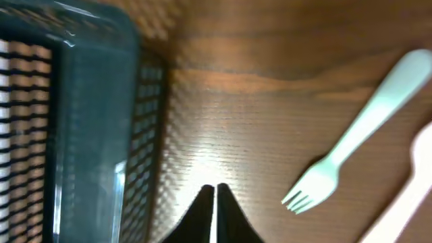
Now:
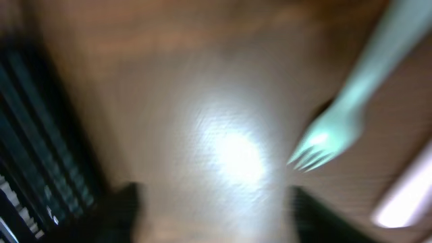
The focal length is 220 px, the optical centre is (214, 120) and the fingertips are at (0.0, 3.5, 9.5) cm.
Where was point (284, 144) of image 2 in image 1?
[281, 186]
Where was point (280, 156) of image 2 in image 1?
[276, 196]
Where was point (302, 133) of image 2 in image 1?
[297, 178]
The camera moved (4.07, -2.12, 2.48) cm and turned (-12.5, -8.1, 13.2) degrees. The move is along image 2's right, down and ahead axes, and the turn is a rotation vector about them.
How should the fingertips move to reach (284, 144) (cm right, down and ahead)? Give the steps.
In image 1: (281, 186)
Lens distortion: small
Corrected for the turn = (281, 186) rotated by (12.5, 8.1, -13.2) degrees = (322, 118)
Disparity in x = 322 - 284 = 38 px
Pixels from centre = 322 - 214 = 108 px
Depth = (focal length · move right - pixels from centre · move ahead) / disparity = (220 · 4.07 - 108 · 2.48) / 38 = (895.4 - 267.84) / 38 = 627.56 / 38 = 16.5 cm
Right of the camera = (x - centre x) · depth / focal length = (284 - 214) · 16.5 / 220 = 5.2 cm
Down from the camera = (y - centre y) · depth / focal length = (144 - 120) · 16.5 / 220 = 1.8 cm
From the fingertips = (right, down, depth) - fingertips = (5.2, 1.8, 16.5) - (0.0, 3.5, 9.5) = (5.2, -1.7, 7.0) cm
Would the fingertips close on that exact spot? no
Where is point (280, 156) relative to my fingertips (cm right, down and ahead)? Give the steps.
In image 1: (276, 196)
Lens distortion: small
Corrected for the turn = (276, 196) rotated by (12.5, 8.1, -13.2) degrees = (318, 129)
Disparity in x = 318 - 280 = 38 px
Pixels from centre = 318 - 214 = 104 px
Depth = (focal length · move right - pixels from centre · move ahead) / disparity = (220 · 4.07 - 104 · 2.48) / 38 = (895.4 - 257.92) / 38 = 637.48 / 38 = 16.8 cm
Right of the camera = (x - centre x) · depth / focal length = (280 - 214) · 16.8 / 220 = 5.0 cm
Down from the camera = (y - centre y) · depth / focal length = (156 - 120) · 16.8 / 220 = 2.7 cm
From the fingertips = (right, down, depth) - fingertips = (5.0, 2.7, 16.8) - (0.0, 3.5, 9.5) = (5.0, -0.8, 7.3) cm
Would the fingertips close on that exact spot? no
